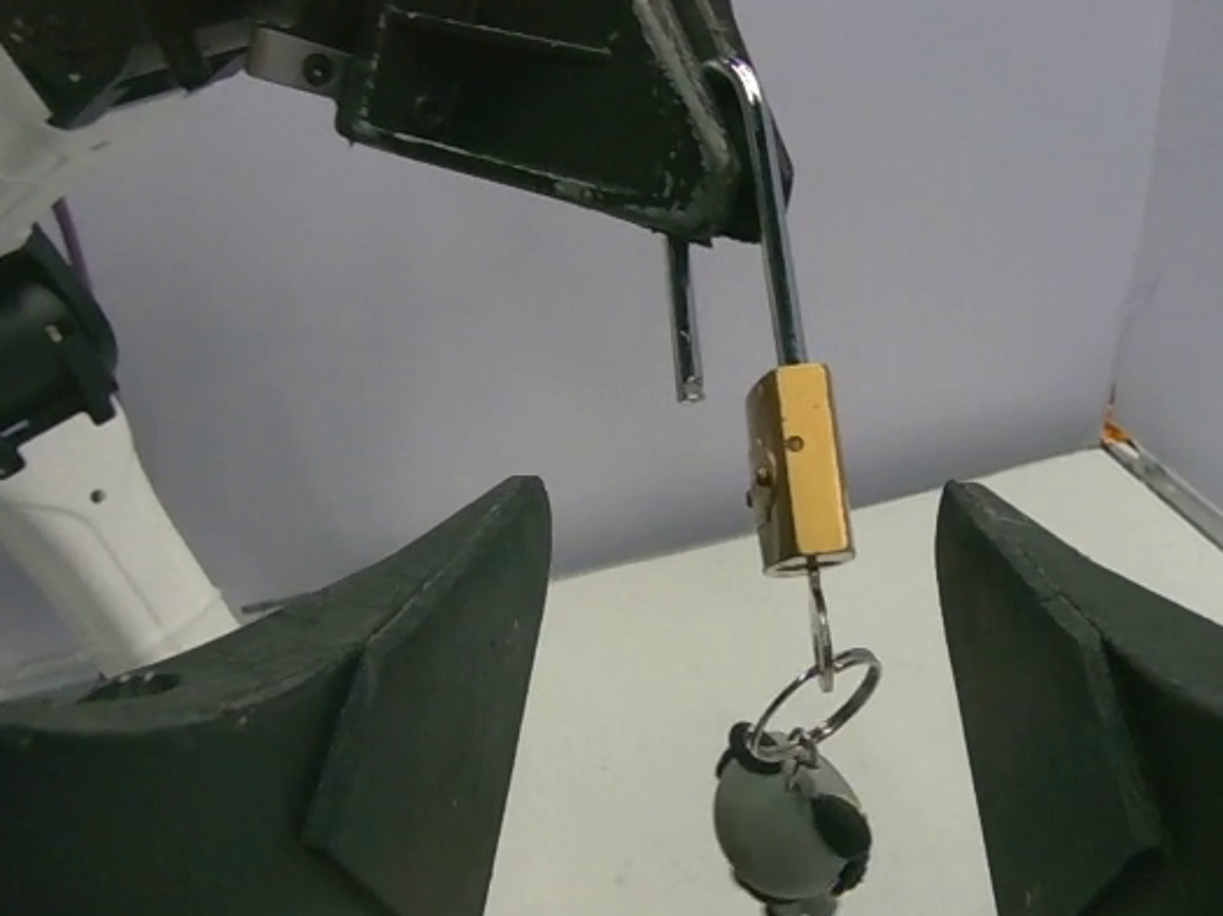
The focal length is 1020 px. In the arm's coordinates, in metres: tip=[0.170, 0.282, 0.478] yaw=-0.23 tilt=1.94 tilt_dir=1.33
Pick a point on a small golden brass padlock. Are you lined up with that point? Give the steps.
Small golden brass padlock: at (800, 464)
Spot straight below the gripper: (741, 504)
Gap right in the image ~ 0.008 m
Gap up in the image ~ -0.012 m (as if seen from straight overhead; perspective puts the point's pixel above the landing spot)
Image right, in the arm's axes = (cos(yaw), sin(yaw)) = (cos(-0.23), sin(-0.23)) = (0.974, -0.228)
Image up, in the arm's axes = (-sin(yaw), cos(yaw)) = (0.228, 0.974)
Move = gap right * image right + gap up * image up = 0.008 * (0.974, -0.228) + (-0.012) * (0.228, 0.974) = (0.005, -0.014) m
Goal = tip + move = (0.170, 0.282) + (0.005, -0.014) = (0.175, 0.268) m
Length of the move = sqrt(0.005**2 + (-0.014)**2) = 0.015 m
Lined up (within 0.02 m)? 0.015 < 0.02, so yes
